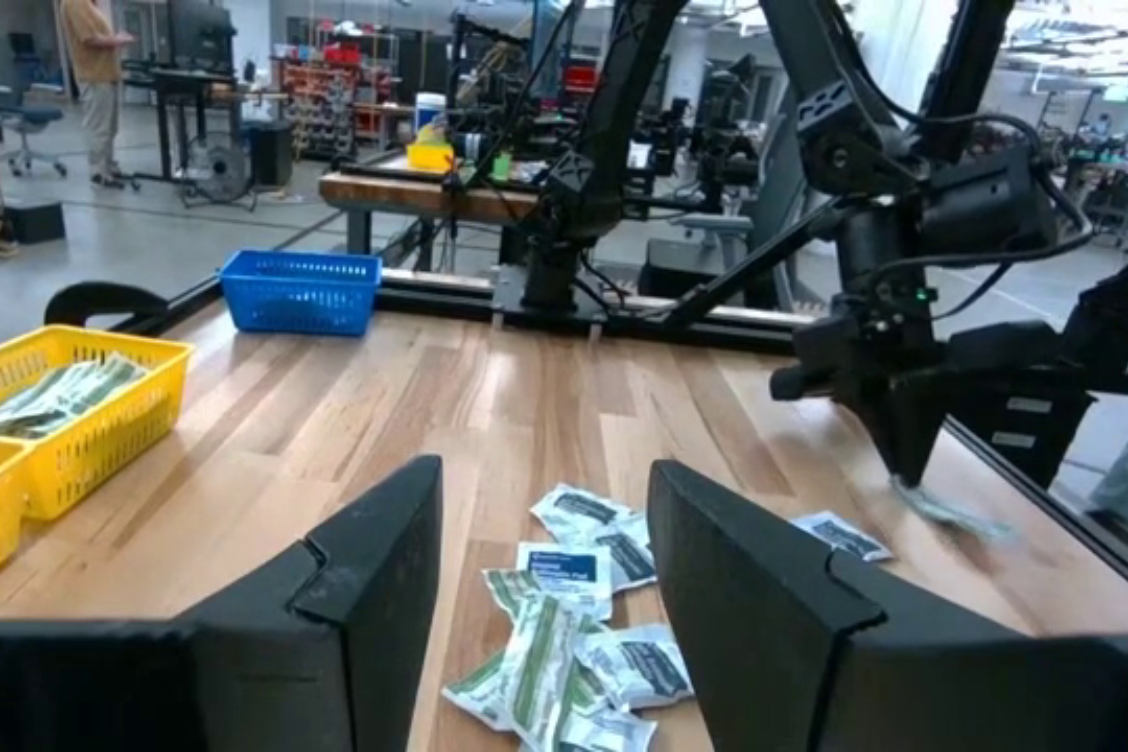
real length of the blue bin at pixel (303,293) - 6 inches.
larger camera distance the long green-striped strip at pixel (539,648) or the blue bin at pixel (303,293) - The blue bin.
